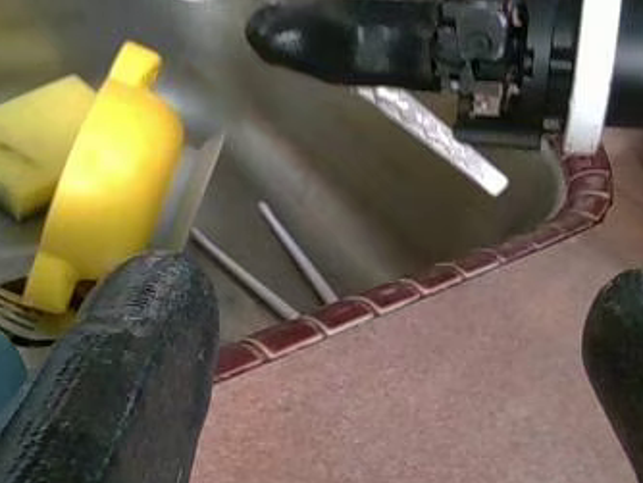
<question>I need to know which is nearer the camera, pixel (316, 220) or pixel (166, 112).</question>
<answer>pixel (166, 112)</answer>
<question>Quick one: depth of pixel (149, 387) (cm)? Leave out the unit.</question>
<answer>7.4</answer>
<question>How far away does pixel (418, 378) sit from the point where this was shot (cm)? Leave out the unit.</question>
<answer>20.8</answer>
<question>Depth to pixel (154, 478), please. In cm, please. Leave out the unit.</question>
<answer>7.6</answer>
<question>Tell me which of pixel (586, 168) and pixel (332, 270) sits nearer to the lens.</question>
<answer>pixel (586, 168)</answer>
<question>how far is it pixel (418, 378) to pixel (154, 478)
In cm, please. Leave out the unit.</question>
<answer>13.9</answer>
